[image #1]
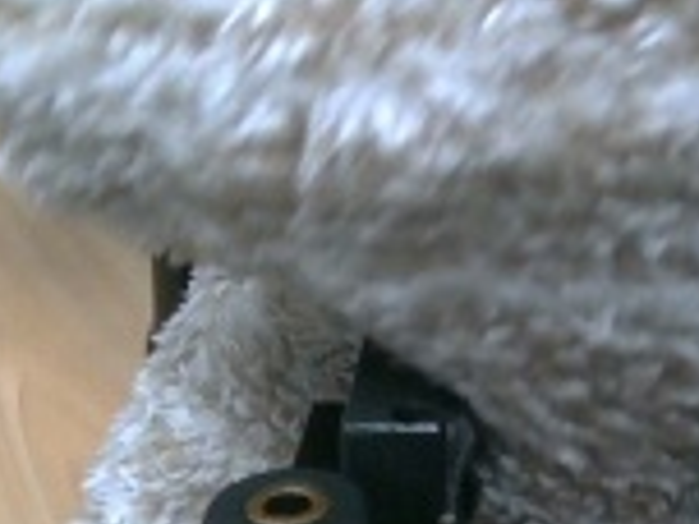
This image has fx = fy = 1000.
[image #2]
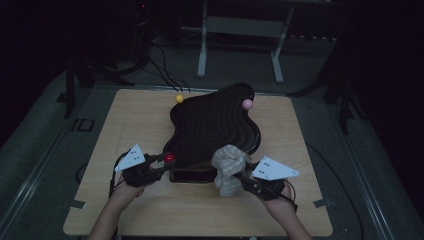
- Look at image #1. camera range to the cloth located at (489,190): 7.3cm.
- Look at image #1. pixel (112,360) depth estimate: 34.9cm.
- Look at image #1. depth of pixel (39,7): 8.1cm.
